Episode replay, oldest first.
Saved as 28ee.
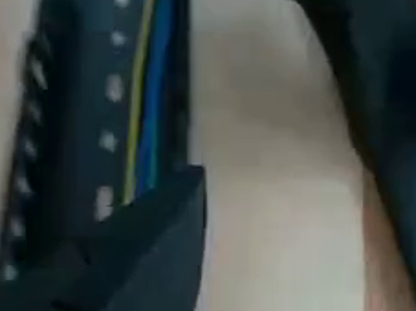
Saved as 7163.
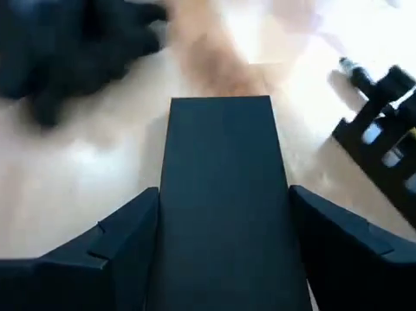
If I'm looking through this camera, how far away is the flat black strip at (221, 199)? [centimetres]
9.2 centimetres.

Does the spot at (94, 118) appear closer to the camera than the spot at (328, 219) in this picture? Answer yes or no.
No.

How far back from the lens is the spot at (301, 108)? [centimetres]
15.7 centimetres.

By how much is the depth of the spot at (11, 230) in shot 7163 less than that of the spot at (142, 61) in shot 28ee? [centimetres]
15.3 centimetres.

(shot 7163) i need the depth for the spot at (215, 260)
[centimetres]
8.0 centimetres.

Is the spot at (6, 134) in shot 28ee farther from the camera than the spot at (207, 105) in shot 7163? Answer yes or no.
Yes.

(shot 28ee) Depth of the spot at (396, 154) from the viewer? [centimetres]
23.6 centimetres.

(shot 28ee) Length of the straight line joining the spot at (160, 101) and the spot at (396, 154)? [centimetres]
9.8 centimetres.

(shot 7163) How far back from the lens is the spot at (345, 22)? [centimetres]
23.2 centimetres.

